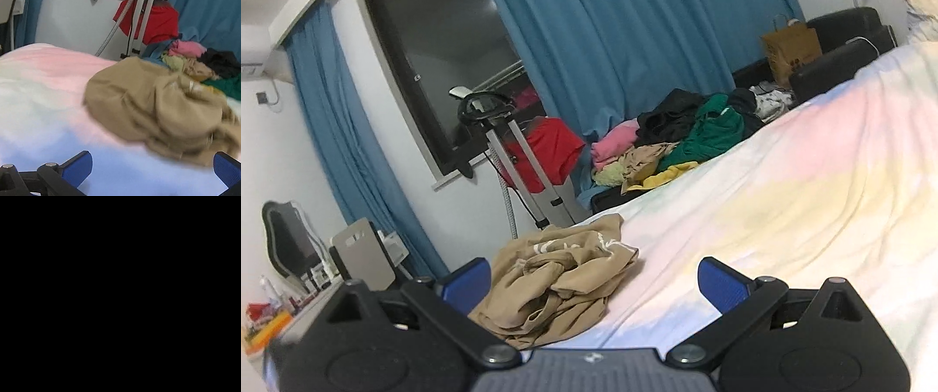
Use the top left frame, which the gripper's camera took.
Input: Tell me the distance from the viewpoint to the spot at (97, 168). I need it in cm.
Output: 21.5 cm
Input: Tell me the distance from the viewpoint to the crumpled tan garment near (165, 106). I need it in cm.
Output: 25.1 cm
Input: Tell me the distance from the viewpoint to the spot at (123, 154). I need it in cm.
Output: 24.6 cm
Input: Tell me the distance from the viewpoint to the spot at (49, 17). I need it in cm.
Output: 151.4 cm
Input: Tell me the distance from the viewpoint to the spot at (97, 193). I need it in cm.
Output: 18.4 cm
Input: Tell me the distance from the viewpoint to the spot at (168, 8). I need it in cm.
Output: 105.7 cm
